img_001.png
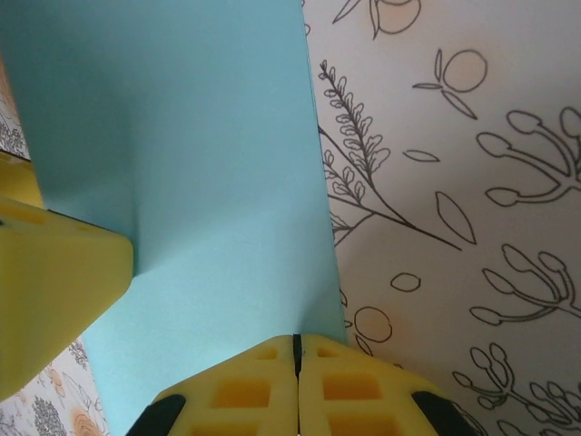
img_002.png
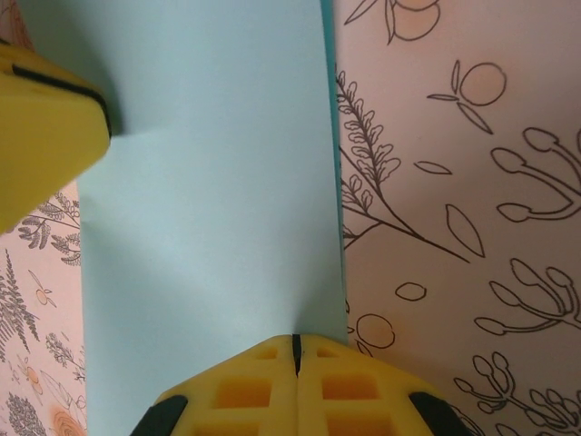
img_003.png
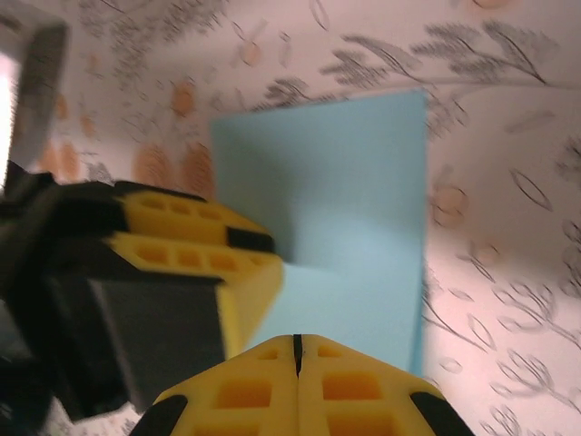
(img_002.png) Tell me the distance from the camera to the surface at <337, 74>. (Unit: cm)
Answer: 7.0
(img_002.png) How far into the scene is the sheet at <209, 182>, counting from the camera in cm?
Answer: 9.3
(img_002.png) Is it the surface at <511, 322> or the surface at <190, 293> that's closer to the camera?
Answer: surface at <511, 322>
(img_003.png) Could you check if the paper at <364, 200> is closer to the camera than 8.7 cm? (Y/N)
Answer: N.
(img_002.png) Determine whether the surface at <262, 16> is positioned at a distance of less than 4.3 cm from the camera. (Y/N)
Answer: N.
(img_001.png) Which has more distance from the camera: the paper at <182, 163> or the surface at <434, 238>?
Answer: paper at <182, 163>
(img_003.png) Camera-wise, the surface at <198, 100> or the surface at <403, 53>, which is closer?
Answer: surface at <403, 53>
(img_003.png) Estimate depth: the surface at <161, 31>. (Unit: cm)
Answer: 17.8
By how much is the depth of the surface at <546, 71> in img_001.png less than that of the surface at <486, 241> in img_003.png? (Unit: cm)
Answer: 5.4
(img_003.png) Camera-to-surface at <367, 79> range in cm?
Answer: 12.1
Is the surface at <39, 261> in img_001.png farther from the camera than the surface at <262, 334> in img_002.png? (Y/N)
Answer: N.
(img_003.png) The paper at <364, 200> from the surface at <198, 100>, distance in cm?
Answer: 9.7
